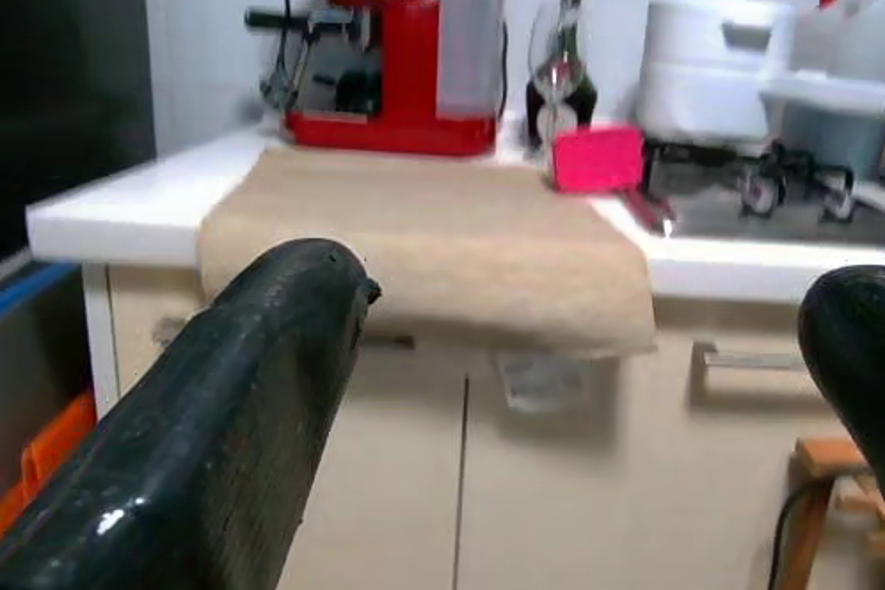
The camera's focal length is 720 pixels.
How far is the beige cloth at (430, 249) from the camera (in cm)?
53.8
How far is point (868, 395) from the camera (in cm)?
8.8
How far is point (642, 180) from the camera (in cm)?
76.2
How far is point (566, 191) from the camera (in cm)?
73.0
